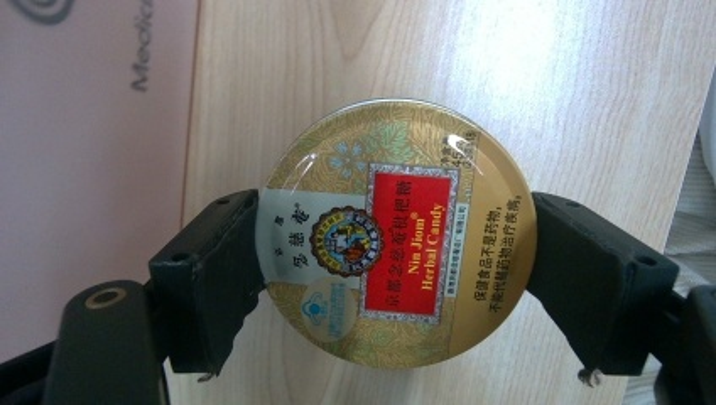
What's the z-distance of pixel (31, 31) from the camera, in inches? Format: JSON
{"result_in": 2.8}
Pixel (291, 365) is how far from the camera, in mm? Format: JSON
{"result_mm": 164}
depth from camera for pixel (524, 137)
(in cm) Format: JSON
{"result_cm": 14.2}
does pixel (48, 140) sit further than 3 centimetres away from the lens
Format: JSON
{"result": true}
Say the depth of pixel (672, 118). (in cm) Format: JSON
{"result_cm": 13.8}
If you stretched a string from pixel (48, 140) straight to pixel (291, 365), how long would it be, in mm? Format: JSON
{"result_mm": 126}
